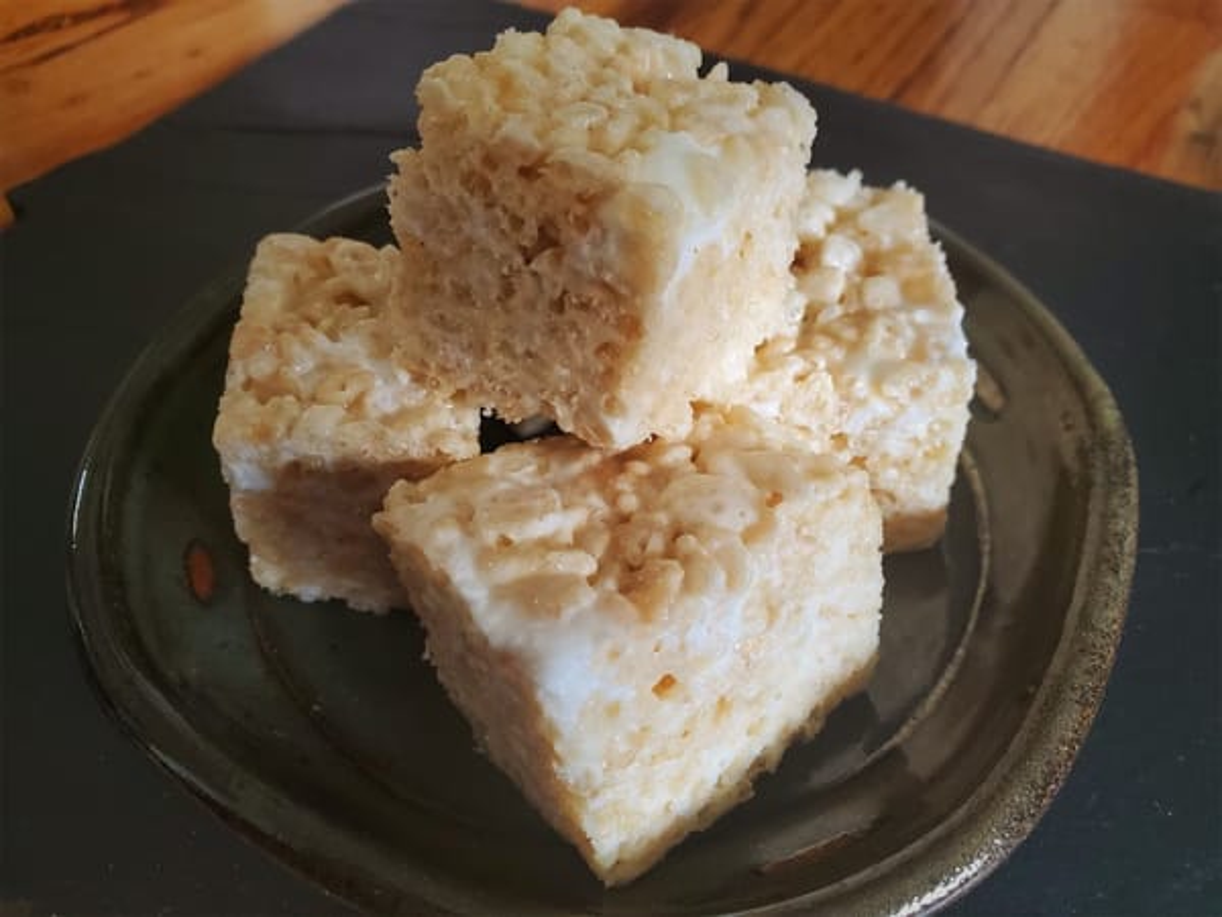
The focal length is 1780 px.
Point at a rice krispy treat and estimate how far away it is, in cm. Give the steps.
Position in the image: (640, 618)
Endpoints: (428, 630), (880, 602)
Size in the image = √((880 - 428)² + (630 - 602)²) = 453 px
Physical size ≈ 6.3 cm
Depth = focal length × physical size / size in the image = 1780 × 6.3 / 453 = 24.8 cm
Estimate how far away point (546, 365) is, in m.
0.26
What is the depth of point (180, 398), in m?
0.30
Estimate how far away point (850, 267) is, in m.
0.29
